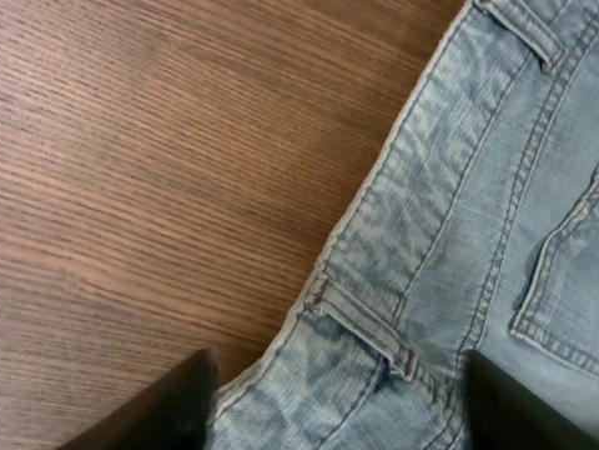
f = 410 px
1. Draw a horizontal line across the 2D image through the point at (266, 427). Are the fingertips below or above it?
above
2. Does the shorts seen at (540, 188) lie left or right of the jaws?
right
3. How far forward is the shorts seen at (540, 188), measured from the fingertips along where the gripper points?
roughly 11.7 cm
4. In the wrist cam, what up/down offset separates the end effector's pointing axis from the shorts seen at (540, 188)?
up by 0.1 cm
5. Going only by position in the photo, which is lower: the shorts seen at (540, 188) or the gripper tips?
the gripper tips
